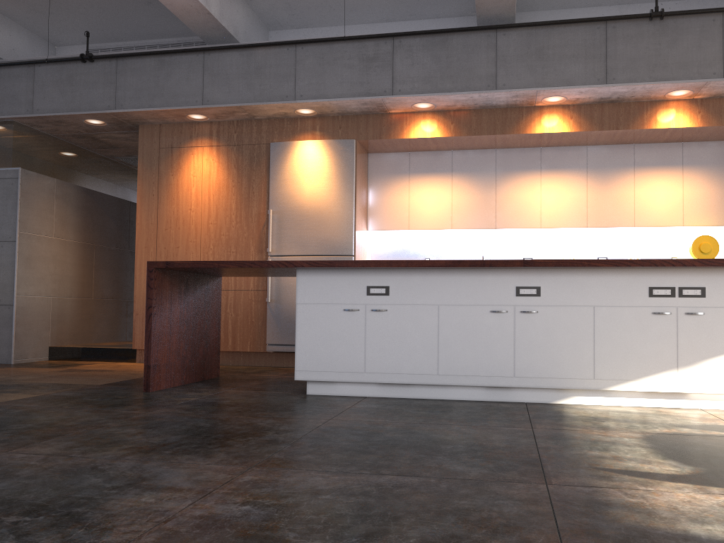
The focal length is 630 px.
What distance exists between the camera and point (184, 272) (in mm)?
5065

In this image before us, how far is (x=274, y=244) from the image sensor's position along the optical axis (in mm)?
6758

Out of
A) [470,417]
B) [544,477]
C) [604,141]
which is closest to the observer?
[544,477]

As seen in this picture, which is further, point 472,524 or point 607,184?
point 607,184

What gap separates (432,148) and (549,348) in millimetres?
3466

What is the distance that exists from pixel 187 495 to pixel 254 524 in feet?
1.28

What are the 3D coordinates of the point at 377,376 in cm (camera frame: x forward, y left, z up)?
(439, 7, -64)

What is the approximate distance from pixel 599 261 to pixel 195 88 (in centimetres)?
459

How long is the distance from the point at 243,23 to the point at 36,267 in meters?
3.59

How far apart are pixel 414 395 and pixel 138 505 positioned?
8.71 feet

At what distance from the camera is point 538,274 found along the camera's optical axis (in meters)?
4.23

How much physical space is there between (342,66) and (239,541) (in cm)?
542

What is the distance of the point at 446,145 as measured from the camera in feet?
22.5

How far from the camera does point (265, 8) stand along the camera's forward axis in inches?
274

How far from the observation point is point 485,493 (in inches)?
82.5

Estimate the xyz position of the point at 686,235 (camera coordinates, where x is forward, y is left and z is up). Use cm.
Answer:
(679, -323, 54)

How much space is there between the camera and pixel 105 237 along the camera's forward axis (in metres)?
8.35

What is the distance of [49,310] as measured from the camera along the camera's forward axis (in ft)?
24.0

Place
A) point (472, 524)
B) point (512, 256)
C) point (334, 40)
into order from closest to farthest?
point (472, 524), point (334, 40), point (512, 256)

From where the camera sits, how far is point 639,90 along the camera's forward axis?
5.88 m

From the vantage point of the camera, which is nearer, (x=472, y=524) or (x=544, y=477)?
(x=472, y=524)

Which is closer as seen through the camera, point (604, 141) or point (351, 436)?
point (351, 436)

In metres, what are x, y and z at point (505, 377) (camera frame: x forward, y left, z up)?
(4.24, -0.79, -0.62)
